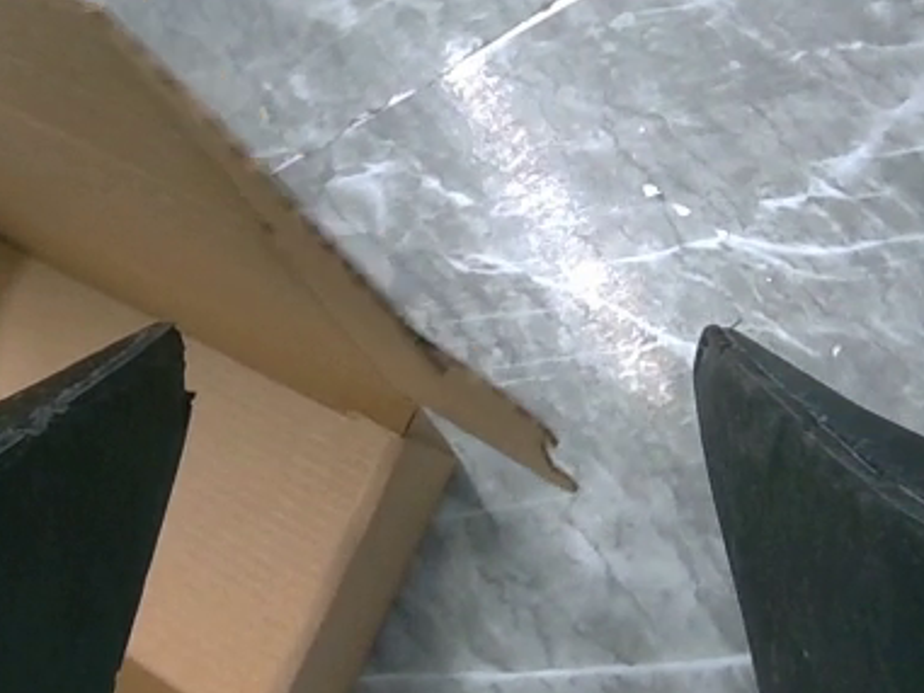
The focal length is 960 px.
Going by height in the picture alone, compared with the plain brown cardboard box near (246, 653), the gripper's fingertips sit higher.
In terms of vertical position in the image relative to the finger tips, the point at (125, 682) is further down.
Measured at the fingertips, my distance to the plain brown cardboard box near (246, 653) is 152 mm.
